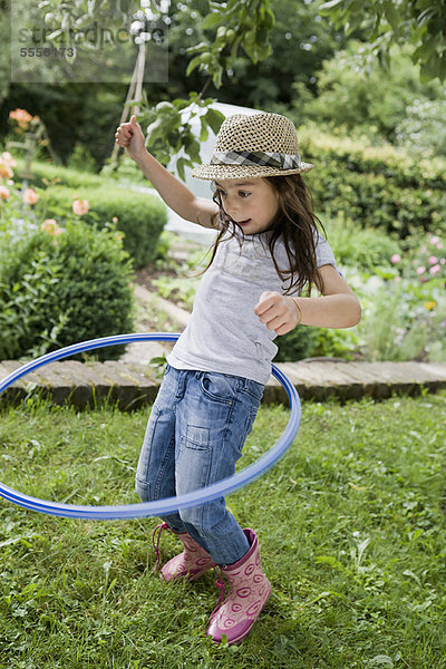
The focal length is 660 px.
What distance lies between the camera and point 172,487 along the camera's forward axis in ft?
6.64

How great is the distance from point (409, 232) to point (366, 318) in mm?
4906

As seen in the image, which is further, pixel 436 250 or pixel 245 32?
pixel 436 250

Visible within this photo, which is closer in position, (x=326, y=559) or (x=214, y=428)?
(x=214, y=428)

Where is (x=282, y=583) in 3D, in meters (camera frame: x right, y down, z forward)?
(0.20, 0.85, 2.23)

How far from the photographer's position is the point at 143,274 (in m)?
6.88

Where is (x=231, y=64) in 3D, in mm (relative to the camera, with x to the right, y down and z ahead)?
(41, -1326, 3223)

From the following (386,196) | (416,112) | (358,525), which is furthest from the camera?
(416,112)

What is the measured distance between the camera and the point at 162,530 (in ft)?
7.84

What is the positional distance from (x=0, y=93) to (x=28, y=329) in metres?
14.3

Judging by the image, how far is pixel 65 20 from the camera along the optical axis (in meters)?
2.73

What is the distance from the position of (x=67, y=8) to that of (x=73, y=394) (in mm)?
1714

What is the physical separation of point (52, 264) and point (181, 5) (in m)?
12.2

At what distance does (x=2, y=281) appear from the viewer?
3.74 metres

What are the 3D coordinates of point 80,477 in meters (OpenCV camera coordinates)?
(-0.55, 0.55, 2.54)

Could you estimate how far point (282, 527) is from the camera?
249 centimetres

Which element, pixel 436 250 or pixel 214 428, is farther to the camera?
pixel 436 250

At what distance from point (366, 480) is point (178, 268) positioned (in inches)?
171

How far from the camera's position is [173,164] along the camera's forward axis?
566cm

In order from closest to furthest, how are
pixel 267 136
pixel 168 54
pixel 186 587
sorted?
pixel 267 136, pixel 186 587, pixel 168 54

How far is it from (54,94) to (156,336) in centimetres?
1622

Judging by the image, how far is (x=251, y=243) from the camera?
1.91 m

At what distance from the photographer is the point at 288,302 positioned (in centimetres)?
147
